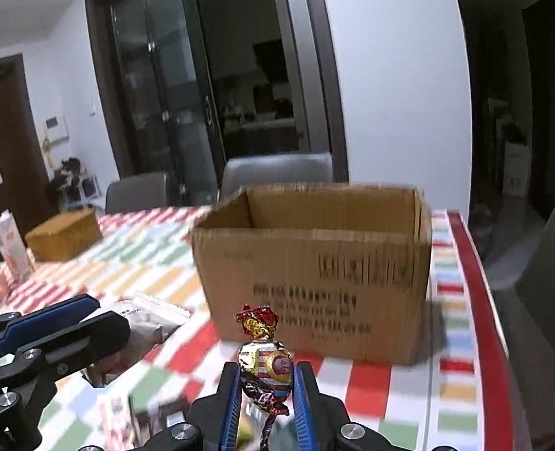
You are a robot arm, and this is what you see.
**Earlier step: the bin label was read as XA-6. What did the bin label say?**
The bin label said XA-6.

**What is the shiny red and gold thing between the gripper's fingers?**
It is a small item in a shiny wrapper with twisted ends.

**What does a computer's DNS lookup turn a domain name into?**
An IP address

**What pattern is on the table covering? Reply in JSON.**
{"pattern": "multicoloured stripes and blocks"}

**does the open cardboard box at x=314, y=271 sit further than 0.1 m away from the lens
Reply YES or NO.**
YES

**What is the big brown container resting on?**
It is resting on a table with a colourful covering.

